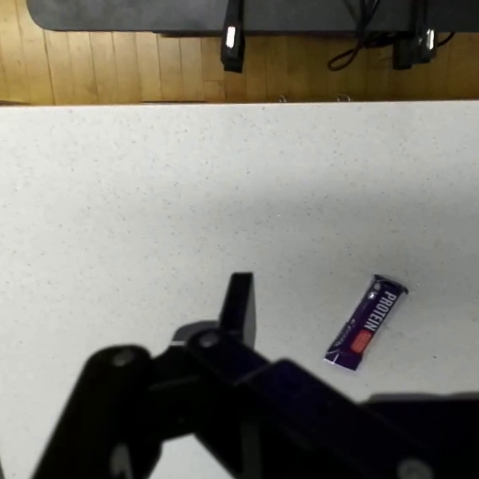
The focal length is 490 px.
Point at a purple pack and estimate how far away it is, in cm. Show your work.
Position in the image: (366, 324)
Opposite edges: (339, 366), (392, 281)
Span in the image = √((392 − 339)² + (366 − 281)²) = 100 px
Physical span ≈ 13.8 cm
Distance from the camera = focal length × physical span ÷ span in the image = 490 × 13.8 ÷ 100 = 67.6 cm
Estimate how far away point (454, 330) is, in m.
0.671
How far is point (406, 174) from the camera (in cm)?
59.6
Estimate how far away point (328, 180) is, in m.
0.589
